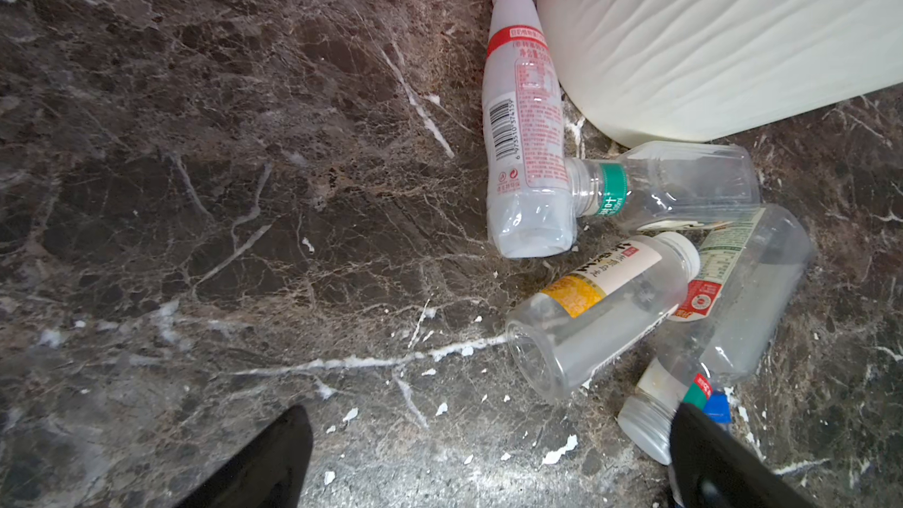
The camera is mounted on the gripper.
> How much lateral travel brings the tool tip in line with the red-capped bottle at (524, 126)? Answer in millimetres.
22 to the right
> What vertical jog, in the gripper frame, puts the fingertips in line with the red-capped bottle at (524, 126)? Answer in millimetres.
33 up
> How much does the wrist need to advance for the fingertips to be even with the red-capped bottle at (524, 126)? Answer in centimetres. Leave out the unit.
16.1
